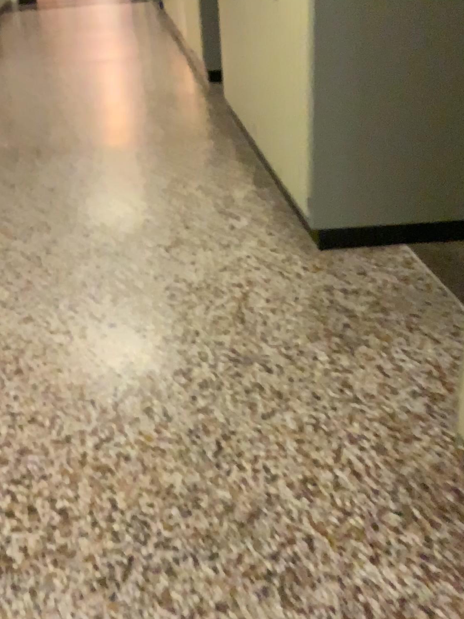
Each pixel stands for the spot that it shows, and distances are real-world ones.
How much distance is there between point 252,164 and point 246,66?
0.54 m

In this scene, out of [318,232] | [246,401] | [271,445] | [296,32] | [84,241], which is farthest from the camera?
[84,241]

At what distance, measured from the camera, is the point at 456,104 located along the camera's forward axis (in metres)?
2.55

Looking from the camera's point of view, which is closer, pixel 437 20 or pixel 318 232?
pixel 437 20

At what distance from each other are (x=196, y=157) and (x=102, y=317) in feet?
6.10

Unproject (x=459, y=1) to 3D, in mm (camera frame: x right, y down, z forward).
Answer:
(818, -1109, 2361)

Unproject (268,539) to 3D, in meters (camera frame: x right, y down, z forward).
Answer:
(0.09, 0.53, 1.58)

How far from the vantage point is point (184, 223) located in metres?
3.23

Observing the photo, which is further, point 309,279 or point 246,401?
point 309,279

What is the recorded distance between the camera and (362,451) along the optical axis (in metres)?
1.80

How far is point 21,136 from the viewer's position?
4729 millimetres

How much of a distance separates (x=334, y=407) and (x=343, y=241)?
1.07 meters

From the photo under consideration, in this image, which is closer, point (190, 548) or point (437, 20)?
point (190, 548)

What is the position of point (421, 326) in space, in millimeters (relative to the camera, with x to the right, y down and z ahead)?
(660, 59, 2321)

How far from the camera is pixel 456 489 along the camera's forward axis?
167 cm

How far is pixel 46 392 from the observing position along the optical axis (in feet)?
7.03

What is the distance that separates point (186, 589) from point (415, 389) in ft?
3.02

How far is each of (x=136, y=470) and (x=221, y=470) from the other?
0.23m

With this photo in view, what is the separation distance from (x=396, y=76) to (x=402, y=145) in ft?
0.89

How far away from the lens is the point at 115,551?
62.5 inches

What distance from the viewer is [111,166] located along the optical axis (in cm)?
404

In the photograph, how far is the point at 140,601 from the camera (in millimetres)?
1470

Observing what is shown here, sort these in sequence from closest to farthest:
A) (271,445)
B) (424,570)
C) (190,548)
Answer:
1. (424,570)
2. (190,548)
3. (271,445)
